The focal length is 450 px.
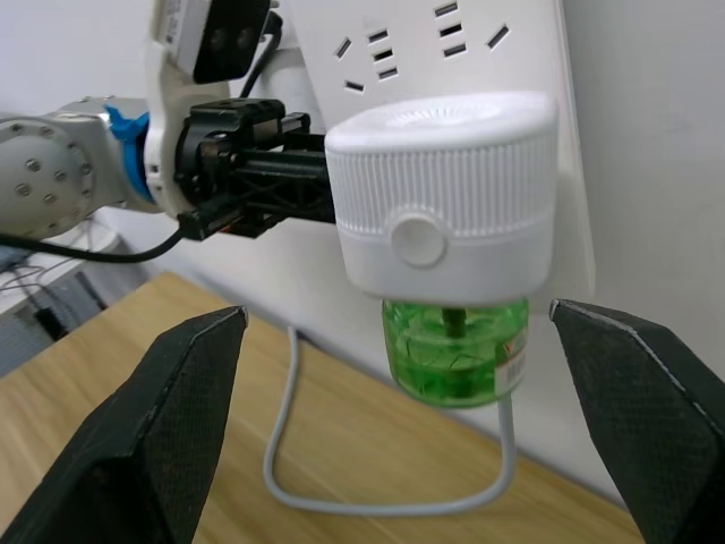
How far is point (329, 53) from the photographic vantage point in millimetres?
175

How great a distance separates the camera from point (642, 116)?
16.5 centimetres

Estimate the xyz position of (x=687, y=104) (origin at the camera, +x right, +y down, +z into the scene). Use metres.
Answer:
(0.116, -0.060, 0.155)

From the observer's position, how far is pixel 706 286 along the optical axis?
0.606ft

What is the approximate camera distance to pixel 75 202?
0.217 m

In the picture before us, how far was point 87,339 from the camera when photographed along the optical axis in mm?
565

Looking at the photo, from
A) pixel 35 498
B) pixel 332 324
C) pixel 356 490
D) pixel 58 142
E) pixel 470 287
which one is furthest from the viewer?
pixel 332 324

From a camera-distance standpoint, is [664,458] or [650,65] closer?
[664,458]

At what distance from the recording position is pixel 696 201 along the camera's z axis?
0.558 feet

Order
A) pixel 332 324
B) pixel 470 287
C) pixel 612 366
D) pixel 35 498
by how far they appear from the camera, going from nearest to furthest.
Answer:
pixel 35 498
pixel 612 366
pixel 470 287
pixel 332 324

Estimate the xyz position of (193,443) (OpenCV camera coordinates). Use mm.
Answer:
(-27, 28, 71)

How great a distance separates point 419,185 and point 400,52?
8.6 cm

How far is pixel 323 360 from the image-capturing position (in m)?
0.445

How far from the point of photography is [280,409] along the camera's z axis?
1.326 feet

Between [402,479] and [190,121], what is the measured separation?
0.930 ft

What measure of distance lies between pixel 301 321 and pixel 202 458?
0.403m

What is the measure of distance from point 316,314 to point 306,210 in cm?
26.3

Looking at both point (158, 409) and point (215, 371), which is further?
point (215, 371)

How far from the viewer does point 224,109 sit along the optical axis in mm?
195

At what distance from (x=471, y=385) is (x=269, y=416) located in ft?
0.997

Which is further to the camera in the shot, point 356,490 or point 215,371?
point 356,490

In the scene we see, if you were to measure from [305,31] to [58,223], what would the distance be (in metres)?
0.152

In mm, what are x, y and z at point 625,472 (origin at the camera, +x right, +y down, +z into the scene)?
(46, 35, 76)
